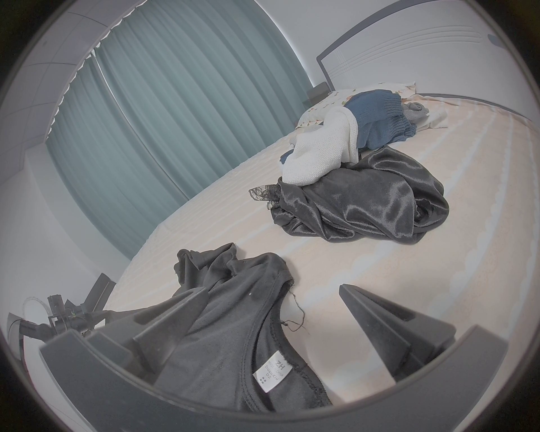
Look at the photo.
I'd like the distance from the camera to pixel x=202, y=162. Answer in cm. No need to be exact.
131 cm
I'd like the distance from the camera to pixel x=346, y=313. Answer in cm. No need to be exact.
10 cm
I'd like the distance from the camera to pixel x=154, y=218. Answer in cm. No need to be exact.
150 cm
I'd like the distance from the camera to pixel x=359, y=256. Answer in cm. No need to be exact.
13 cm
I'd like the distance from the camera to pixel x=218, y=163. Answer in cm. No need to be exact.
134 cm
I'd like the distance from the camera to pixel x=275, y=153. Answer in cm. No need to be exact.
68 cm
